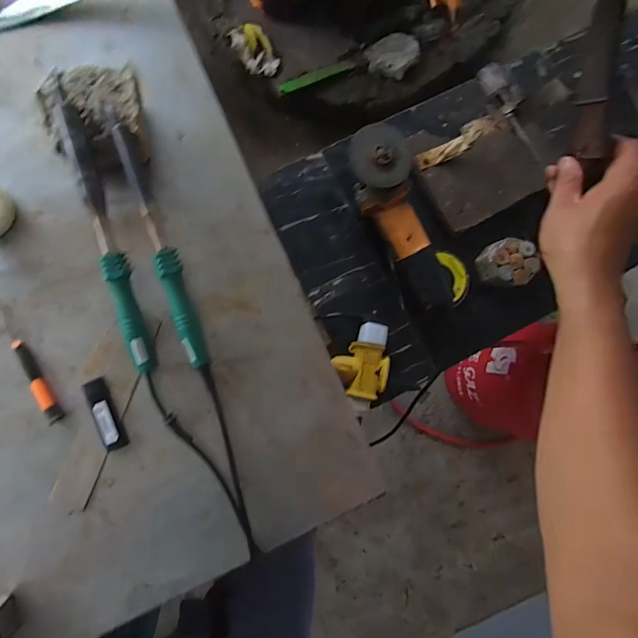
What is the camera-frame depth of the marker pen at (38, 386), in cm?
43.4
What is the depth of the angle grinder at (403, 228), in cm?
62.1
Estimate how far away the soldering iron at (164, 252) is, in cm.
42.0
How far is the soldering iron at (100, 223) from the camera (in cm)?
41.1
